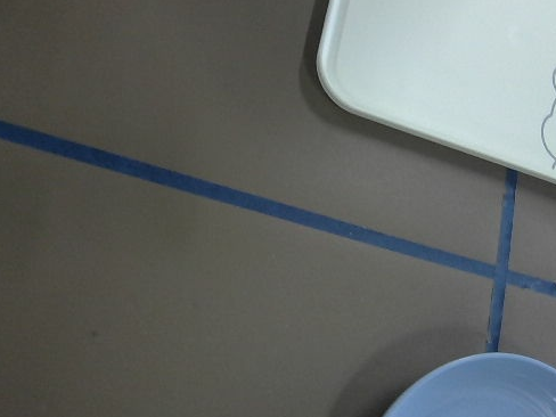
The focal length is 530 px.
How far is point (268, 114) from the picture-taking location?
33.8cm

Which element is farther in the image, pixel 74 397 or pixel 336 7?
pixel 336 7

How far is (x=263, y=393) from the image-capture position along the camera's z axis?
1.004ft

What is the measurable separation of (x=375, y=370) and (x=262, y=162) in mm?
147

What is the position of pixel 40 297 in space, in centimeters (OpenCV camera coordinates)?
(-12.6, 4.8, 28.8)

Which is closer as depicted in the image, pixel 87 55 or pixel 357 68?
pixel 87 55

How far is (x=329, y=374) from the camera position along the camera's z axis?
1.040 feet

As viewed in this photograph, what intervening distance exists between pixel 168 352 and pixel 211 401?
0.037 m

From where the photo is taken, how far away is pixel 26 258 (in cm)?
29.0

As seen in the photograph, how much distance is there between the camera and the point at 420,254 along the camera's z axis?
34.6cm

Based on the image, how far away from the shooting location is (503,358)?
0.320 meters

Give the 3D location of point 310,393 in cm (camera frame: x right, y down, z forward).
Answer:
(1.9, 11.0, 31.2)

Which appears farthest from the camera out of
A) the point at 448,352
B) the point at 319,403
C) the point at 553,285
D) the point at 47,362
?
the point at 553,285

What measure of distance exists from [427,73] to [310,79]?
0.087 m

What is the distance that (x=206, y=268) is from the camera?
1.020 feet

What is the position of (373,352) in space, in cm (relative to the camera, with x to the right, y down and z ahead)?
(5.9, 9.0, 32.6)

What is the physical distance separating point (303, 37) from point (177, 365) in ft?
0.727

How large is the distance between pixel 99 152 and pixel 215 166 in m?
0.066

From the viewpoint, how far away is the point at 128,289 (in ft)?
0.980

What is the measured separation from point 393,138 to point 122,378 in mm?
225

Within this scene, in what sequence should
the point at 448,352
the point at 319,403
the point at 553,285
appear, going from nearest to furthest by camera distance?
the point at 319,403 → the point at 448,352 → the point at 553,285

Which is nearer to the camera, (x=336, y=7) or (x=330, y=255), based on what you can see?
(x=330, y=255)

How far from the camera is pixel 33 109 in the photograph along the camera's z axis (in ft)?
0.998
